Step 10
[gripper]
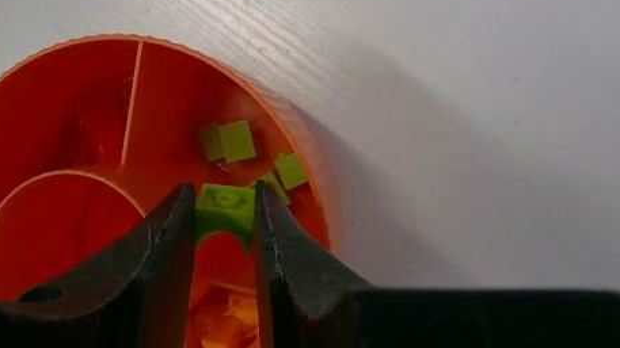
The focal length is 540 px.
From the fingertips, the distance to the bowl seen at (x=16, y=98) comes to 3.9 in.
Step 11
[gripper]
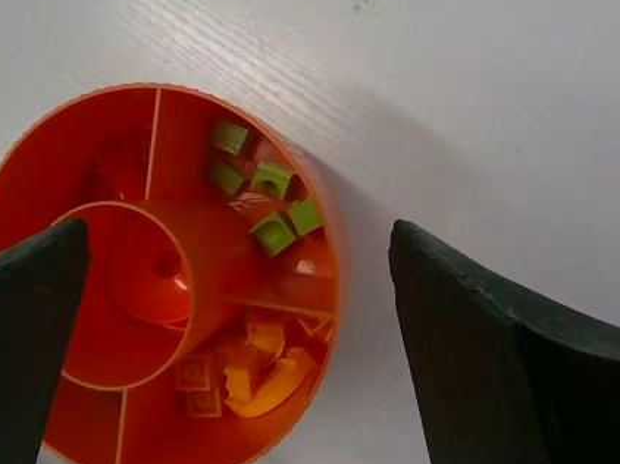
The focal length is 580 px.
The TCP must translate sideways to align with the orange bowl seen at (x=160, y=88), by 1.2 in left.
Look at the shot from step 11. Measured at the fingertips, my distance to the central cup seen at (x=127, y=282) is 4.2 in.
